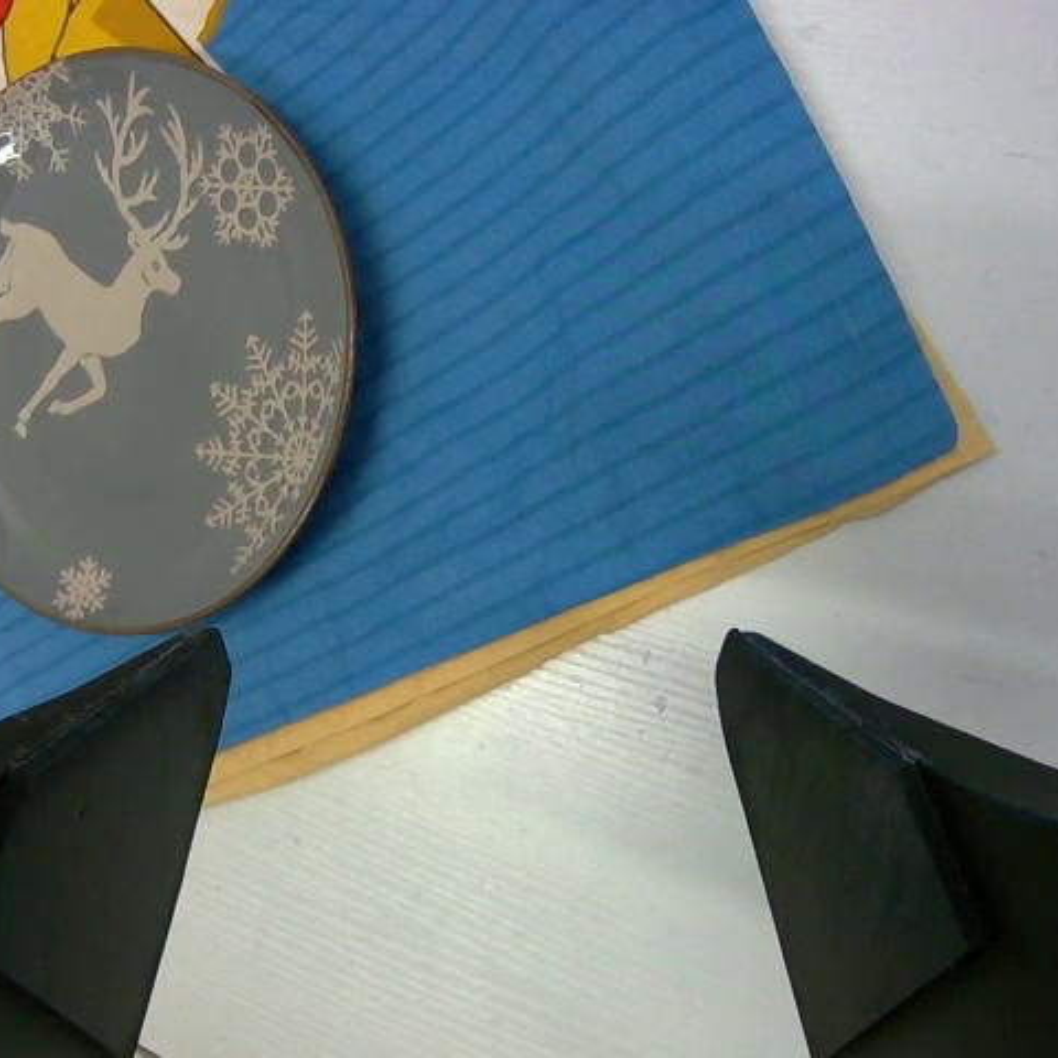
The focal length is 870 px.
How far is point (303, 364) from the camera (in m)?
0.300
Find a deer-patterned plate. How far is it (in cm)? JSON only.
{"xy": [124, 331], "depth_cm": 33.2}
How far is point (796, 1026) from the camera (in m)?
0.274
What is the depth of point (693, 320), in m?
0.261
